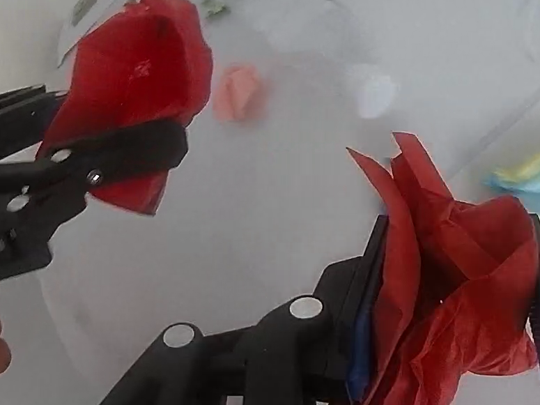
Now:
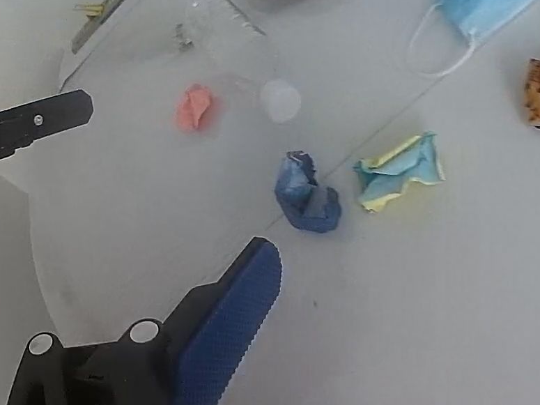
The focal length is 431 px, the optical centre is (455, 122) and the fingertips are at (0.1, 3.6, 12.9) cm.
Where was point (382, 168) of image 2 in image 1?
[525, 183]
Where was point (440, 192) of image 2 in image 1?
out of view
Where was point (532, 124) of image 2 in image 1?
out of view
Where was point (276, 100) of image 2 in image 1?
[369, 90]
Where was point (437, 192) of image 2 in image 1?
out of view
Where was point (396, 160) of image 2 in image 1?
out of view
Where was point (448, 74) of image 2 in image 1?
out of view
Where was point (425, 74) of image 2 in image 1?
out of view
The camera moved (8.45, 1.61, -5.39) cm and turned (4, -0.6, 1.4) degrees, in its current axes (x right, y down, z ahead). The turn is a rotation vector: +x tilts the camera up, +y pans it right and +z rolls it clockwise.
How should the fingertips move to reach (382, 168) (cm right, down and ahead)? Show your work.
In image 1: (525, 183)
Lens distortion: small
Without the rotation = (525, 183) rotated by (-4, 0.6, -1.4) degrees = (532, 212)
Shift in x = 532 - 382 = 150 px
Pixels from centre = 532 - 455 = 77 px
Depth = (focal length × move right - pixels from centre × move ahead) / shift = (431 × 8.45 - 77 × (-5.39)) / 150 = (3641.95 - (-415.03)) / 150 = 4056.98 / 150 = 27.0 cm
Right of the camera = (x - centre x) × depth / focal length = (382 - 455) × 27.0 / 431 = -4.6 cm
Down from the camera = (y - centre y) × depth / focal length = (168 - 122) × 27.0 / 431 = 2.9 cm
From the fingertips = (right, down, depth) - fingertips = (-4.6, 2.9, 27.0) - (0.1, 3.6, 12.9) = (-4.7, -0.7, 14.1) cm
Would the fingertips close on that exact spot? no
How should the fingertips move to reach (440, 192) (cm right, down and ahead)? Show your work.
In image 1: out of view, so can't triangulate
Estimated depth ≈ 27.1 cm
Right of the camera = (x - centre x) × depth / focal length = (440 - 455) × 27.1 / 431 = -0.9 cm
Down from the camera = (y - centre y) × depth / focal length = (192 - 122) × 27.1 / 431 = 4.4 cm
From the fingertips = (right, down, depth) - fingertips = (-0.9, 4.4, 27.1) - (0.1, 3.6, 12.9) = (-1.0, 0.8, 14.2) cm
Would the fingertips close on that exact spot? no
